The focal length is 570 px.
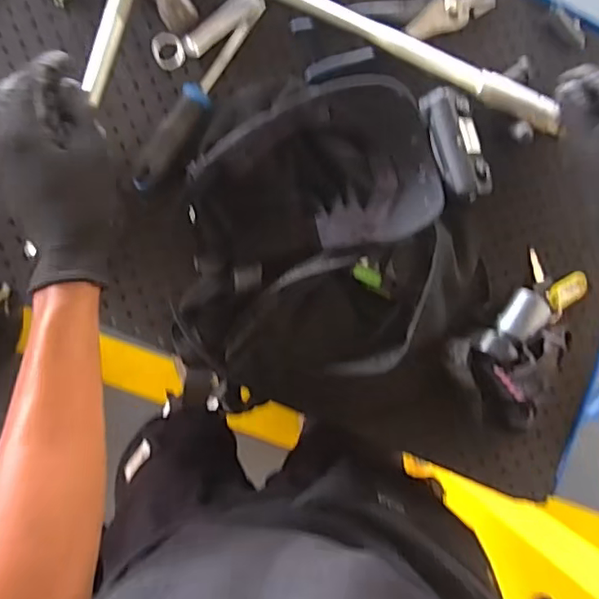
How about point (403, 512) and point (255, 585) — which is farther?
point (403, 512)

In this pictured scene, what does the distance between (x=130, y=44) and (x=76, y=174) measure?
18.0 cm

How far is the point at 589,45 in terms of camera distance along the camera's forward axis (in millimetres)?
566

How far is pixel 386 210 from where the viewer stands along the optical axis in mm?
497

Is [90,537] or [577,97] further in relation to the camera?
[577,97]

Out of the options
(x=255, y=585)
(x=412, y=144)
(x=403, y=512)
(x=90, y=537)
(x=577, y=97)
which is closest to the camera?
(x=255, y=585)

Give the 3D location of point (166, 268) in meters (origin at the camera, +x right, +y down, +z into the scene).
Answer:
(-0.120, -0.030, 0.509)

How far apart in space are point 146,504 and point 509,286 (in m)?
0.449

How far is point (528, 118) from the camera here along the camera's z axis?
0.531 m

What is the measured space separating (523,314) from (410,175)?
0.164 m

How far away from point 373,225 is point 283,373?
157 millimetres

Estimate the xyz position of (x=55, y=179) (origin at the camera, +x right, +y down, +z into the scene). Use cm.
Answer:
(-17.0, -8.4, 38.3)

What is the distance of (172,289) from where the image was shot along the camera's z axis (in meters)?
0.512

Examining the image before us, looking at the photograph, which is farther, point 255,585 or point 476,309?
point 476,309

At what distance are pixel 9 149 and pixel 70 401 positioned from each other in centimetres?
17.8

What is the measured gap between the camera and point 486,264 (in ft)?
1.840

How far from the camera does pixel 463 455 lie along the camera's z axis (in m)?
0.581

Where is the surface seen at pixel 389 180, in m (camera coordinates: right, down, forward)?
(0.081, -0.109, 0.508)

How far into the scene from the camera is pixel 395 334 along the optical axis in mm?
525

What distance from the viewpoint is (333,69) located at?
51.6 cm

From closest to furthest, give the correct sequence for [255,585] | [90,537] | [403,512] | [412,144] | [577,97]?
[255,585], [90,537], [577,97], [412,144], [403,512]

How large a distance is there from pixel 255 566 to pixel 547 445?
0.337 meters

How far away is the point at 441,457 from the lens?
58.7 centimetres
